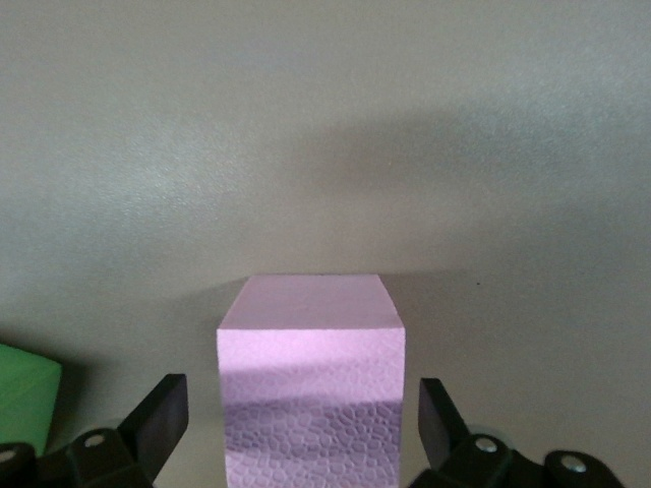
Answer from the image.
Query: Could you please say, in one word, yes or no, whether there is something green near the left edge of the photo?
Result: Yes
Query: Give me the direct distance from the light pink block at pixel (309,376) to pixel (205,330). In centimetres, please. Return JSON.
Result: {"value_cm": 8.4}
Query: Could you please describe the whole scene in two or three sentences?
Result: A light pink block with a textured front stands on a plain greyish surface, between two black gripper fingers. Part of a green block is visible at the left edge. Soft shadows and patches of light fall across the surface.
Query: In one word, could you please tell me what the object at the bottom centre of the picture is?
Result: Block
